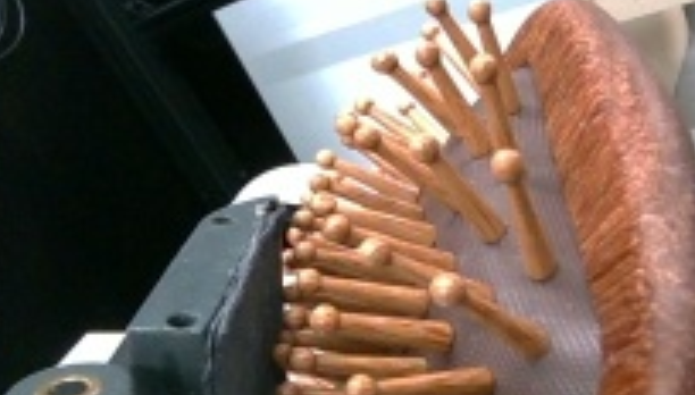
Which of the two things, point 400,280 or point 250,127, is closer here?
point 400,280

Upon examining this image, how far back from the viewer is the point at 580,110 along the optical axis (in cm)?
8.2

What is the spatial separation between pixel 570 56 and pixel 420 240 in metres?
0.03

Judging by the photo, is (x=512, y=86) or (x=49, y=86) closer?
(x=512, y=86)

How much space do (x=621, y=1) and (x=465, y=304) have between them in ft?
4.36

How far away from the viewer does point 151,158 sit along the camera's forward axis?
5.127 ft

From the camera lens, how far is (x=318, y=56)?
5.230 ft

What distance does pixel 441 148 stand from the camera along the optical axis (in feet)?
0.35

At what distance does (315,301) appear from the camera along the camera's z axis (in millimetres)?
95

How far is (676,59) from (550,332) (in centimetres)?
179.1

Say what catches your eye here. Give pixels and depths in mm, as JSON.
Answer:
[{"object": "hairbrush", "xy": [526, 366], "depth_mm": 82}]

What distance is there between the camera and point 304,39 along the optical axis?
1581 millimetres

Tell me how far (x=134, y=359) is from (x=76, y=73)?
1491 millimetres

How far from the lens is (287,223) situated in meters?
0.11

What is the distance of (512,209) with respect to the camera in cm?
8.8

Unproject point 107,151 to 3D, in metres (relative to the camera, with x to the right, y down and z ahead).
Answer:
(-0.472, -0.090, 1.502)

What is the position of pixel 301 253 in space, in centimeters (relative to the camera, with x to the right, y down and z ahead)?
(-0.6, 0.7, 9.7)

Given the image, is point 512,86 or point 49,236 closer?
point 512,86
